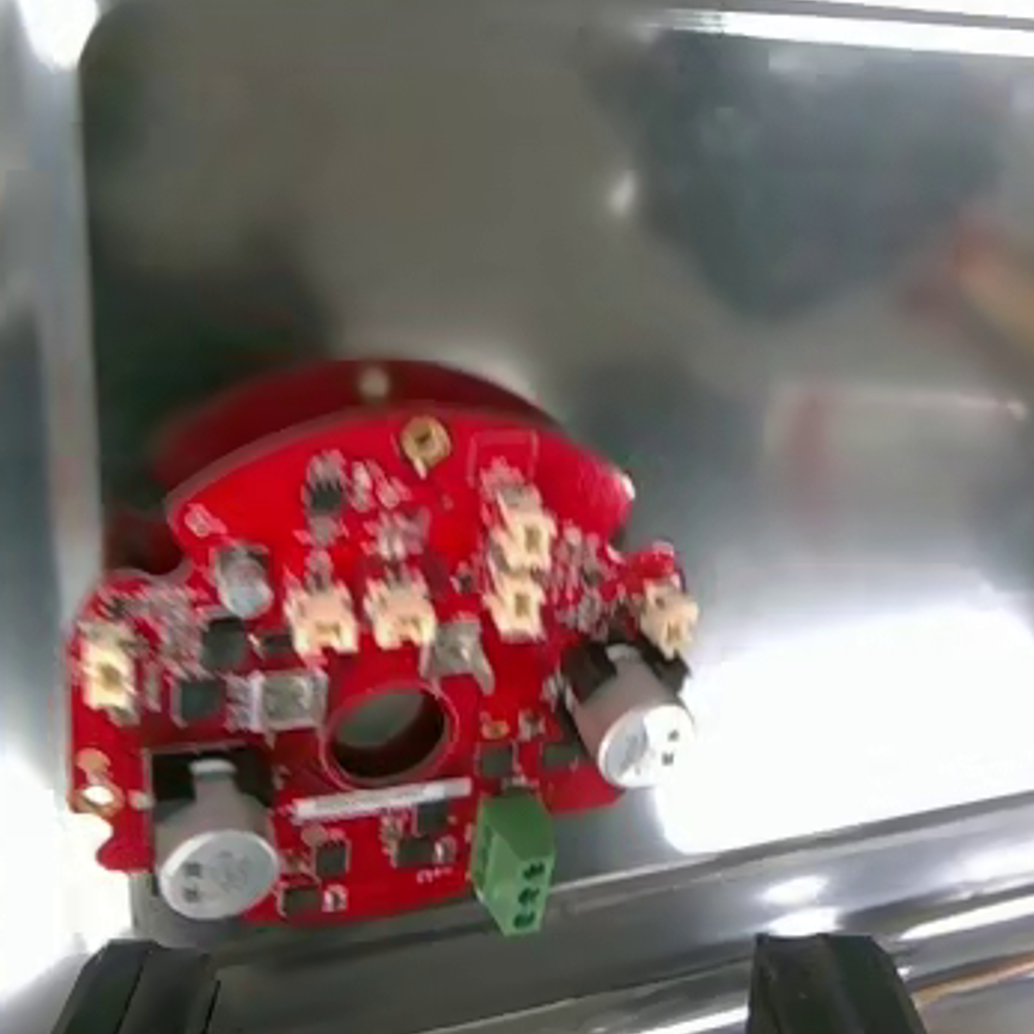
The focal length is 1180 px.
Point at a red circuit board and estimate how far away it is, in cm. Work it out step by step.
Pixel: (418, 505)
Endpoints: (69, 660), (566, 647)
Size in pixels = √((566 − 69)² + (660 − 647)²) = 497 px
Physical size ≈ 7.1 cm
Distance = focal length × physical size ÷ size in pixels = 1180 × 7.1 ÷ 497 = 16.9 cm
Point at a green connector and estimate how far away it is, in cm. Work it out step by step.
Pixel: (514, 856)
Endpoints: (512, 794), (512, 934)
Size in pixels = 934 − 794 = 140 px
Physical size ≈ 2.1 cm
Distance = focal length × physical size ÷ size in pixels = 1180 × 2.1 ÷ 140 = 17.7 cm
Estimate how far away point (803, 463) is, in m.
0.197
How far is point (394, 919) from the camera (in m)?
0.198
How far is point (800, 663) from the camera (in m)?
0.210
